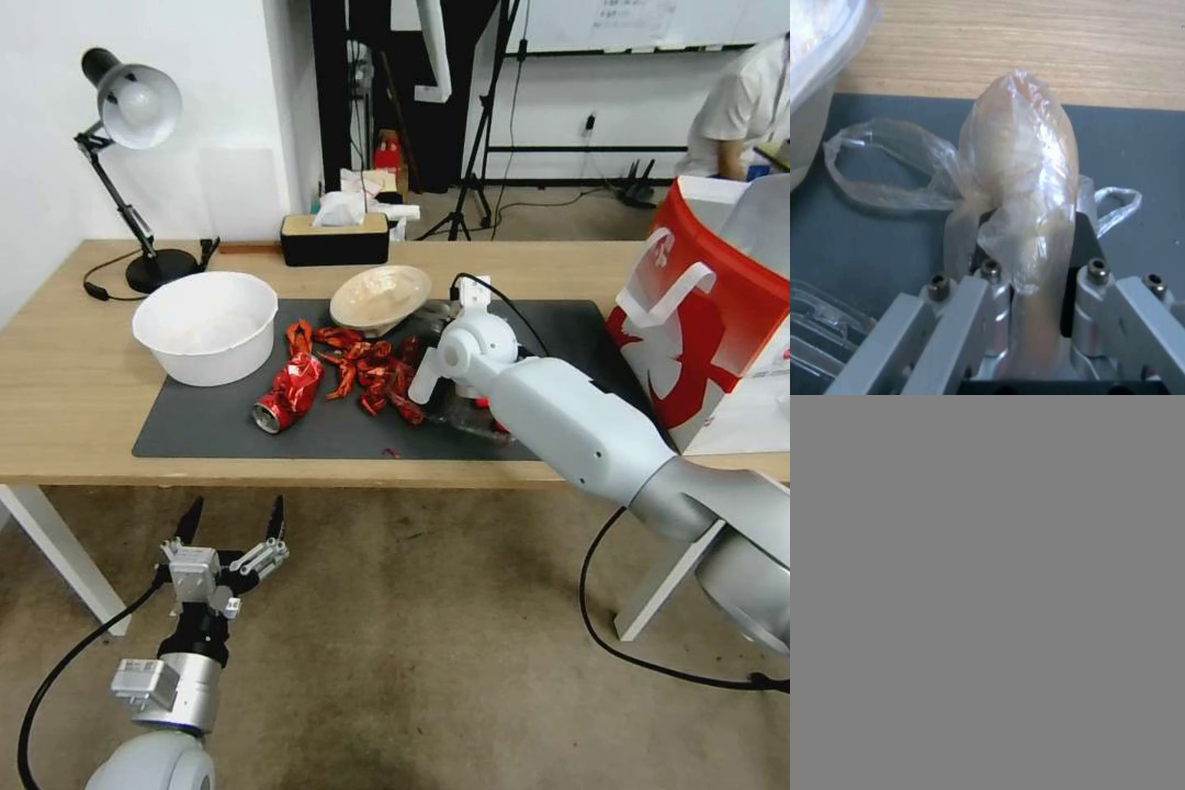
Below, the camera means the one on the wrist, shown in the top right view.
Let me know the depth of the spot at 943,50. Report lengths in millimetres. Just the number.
238
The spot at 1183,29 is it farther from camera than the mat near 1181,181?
yes
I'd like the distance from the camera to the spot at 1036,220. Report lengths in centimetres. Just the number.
9.5
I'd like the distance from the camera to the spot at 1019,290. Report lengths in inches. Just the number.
3.6
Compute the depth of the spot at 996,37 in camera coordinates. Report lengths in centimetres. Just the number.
25.3
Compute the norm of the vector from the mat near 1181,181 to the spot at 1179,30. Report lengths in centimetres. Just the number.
19.7
